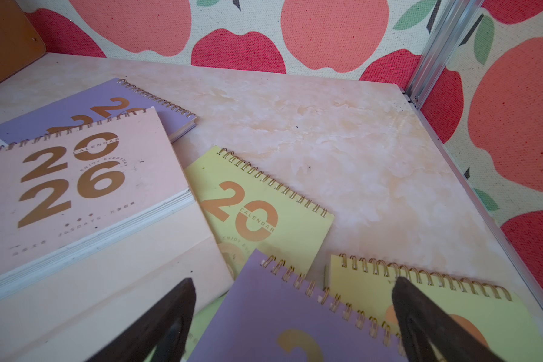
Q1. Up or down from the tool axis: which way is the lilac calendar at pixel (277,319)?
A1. Down.

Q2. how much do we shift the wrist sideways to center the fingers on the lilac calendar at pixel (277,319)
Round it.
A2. Left 1cm.

